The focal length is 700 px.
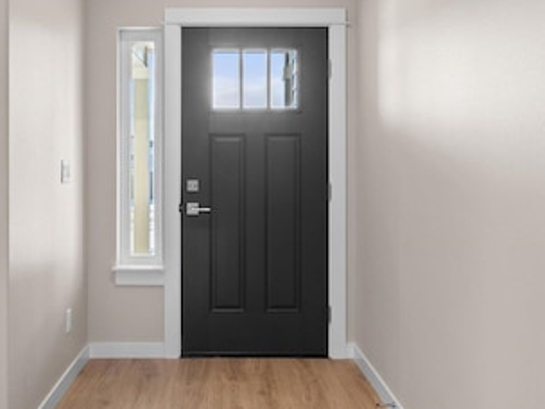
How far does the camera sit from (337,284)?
425 centimetres

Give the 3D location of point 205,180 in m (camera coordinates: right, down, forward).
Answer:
(-0.41, -0.15, 4.18)

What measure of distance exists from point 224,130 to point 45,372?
5.72ft

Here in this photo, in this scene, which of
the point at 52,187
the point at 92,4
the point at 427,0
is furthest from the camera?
the point at 92,4

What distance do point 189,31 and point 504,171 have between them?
8.49 ft

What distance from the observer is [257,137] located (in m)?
4.19

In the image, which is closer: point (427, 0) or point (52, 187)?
point (427, 0)

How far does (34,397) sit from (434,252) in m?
1.78

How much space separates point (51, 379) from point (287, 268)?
156 cm

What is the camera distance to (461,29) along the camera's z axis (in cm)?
236

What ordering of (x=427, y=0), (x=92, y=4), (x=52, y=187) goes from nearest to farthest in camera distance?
(x=427, y=0) < (x=52, y=187) < (x=92, y=4)

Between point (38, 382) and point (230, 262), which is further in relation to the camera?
point (230, 262)

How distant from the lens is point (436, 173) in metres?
2.66

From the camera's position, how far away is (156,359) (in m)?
4.16

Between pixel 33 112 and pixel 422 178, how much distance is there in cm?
165

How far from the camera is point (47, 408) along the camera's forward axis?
3172 mm

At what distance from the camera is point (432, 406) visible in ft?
8.97

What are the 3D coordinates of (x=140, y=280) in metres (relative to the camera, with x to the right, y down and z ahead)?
(-0.80, 0.45, 4.17)

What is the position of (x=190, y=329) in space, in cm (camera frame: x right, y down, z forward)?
(-50, 74, 422)

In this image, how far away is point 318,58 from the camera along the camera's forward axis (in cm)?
418

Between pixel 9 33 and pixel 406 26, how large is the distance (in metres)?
1.67

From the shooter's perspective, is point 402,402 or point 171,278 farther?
point 171,278

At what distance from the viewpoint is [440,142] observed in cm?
261
